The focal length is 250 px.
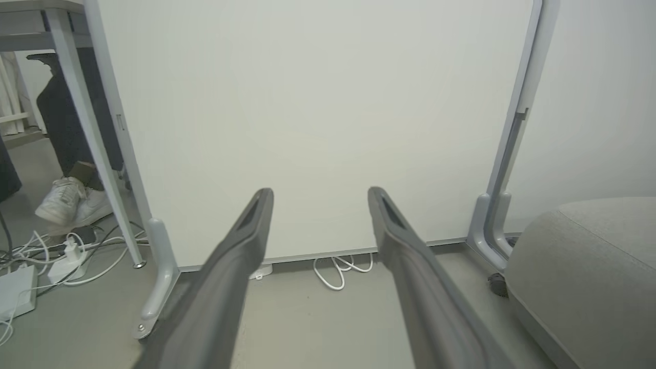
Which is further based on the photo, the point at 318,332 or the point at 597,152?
the point at 597,152

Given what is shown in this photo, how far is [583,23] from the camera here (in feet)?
2.05

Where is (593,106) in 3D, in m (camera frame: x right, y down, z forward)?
(0.807, -0.211, 0.726)

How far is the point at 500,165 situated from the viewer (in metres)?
0.76

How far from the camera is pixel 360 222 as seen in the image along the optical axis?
2.474ft

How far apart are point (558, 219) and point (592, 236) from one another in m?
0.08

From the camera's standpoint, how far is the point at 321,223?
0.73 metres

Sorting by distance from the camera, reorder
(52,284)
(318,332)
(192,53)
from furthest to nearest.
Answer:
(52,284) → (318,332) → (192,53)

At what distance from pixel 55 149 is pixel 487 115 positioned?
1708mm

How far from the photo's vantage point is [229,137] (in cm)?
60.0

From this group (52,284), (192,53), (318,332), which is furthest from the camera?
(52,284)

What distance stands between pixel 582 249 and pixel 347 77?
57.9 cm

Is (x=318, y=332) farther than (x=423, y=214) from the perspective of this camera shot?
No

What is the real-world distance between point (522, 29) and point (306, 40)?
1.779 ft

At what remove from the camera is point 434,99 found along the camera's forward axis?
25.31 inches

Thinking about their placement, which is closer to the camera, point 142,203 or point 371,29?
point 371,29

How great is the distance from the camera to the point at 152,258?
2.849ft

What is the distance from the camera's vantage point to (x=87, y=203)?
102.7cm

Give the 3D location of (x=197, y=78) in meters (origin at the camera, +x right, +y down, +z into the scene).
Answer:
(-0.287, -0.214, 0.541)

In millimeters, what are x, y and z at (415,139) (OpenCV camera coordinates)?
(235, -99, 678)

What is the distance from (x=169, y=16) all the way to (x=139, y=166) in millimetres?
343

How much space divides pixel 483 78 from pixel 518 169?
33.2 centimetres

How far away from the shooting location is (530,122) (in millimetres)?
717
